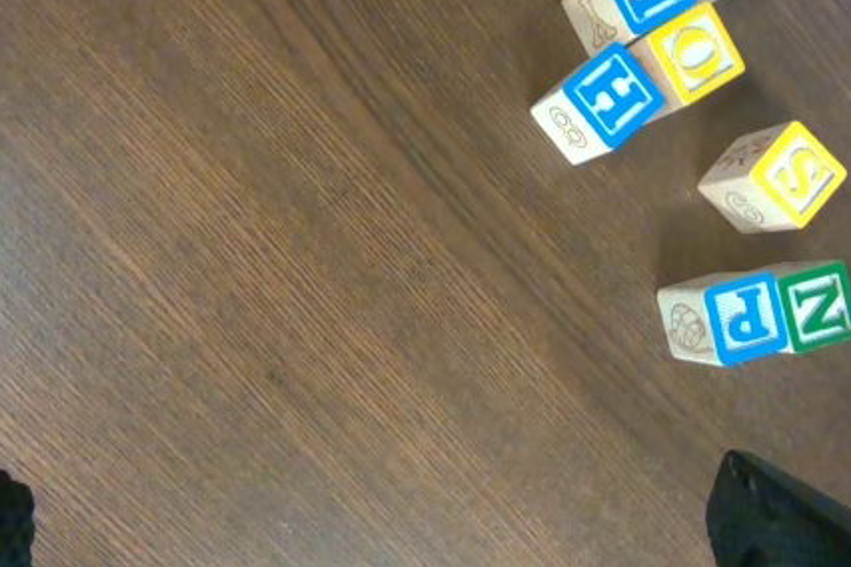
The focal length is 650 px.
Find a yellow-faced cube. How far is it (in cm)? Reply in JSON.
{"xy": [778, 174], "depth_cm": 24.4}
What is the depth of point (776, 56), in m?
0.279
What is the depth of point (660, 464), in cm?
26.7
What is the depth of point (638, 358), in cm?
26.7
